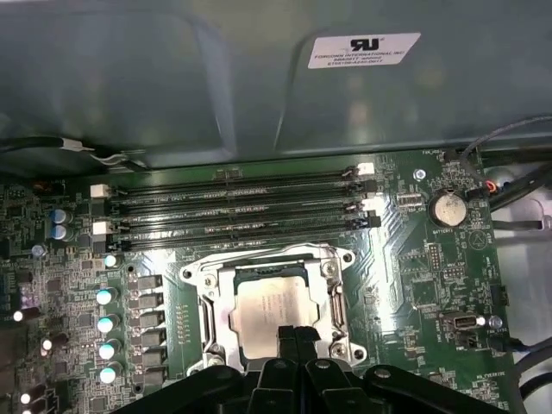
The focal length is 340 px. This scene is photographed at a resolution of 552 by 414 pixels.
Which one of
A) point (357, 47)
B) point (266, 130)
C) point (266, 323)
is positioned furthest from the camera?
point (266, 323)

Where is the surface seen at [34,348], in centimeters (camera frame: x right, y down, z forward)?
(-13.2, 7.6, 18.6)

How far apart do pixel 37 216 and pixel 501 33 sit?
0.230m

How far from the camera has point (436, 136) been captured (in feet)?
0.655

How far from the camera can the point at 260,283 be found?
0.192 meters

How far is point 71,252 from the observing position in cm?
19.3

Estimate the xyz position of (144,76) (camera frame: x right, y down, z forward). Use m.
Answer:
(-0.041, -0.043, 0.109)

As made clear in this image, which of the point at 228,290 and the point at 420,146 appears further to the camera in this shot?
the point at 420,146

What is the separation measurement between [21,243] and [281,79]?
176mm

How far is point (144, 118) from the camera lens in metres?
0.141

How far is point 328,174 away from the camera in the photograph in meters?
0.207

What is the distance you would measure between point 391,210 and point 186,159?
12.7 cm

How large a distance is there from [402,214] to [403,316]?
0.202ft

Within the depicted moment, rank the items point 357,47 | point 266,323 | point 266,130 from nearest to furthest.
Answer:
1. point 357,47
2. point 266,130
3. point 266,323

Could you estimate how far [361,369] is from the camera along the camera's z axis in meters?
0.197

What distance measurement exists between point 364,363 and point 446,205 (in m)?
0.106

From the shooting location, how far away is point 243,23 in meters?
0.085

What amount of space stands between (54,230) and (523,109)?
0.823 ft

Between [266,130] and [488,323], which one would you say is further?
[488,323]

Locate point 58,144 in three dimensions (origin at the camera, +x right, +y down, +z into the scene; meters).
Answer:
(-0.096, -0.030, 0.152)

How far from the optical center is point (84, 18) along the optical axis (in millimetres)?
81

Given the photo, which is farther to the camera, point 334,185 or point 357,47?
point 334,185

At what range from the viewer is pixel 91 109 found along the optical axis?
12.9cm
